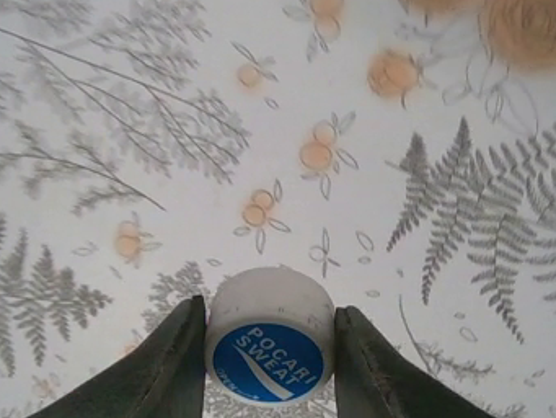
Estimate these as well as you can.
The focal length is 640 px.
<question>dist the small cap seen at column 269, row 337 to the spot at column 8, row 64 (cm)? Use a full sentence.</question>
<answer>The distance of the small cap seen at column 269, row 337 from the spot at column 8, row 64 is about 21.0 cm.</answer>
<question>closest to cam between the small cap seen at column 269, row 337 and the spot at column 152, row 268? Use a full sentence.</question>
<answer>For the small cap seen at column 269, row 337 versus the spot at column 152, row 268, closer to the camera is the small cap seen at column 269, row 337.</answer>
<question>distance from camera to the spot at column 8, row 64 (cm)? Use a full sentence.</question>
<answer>Measured from the camera, the spot at column 8, row 64 is 28.4 cm away.</answer>
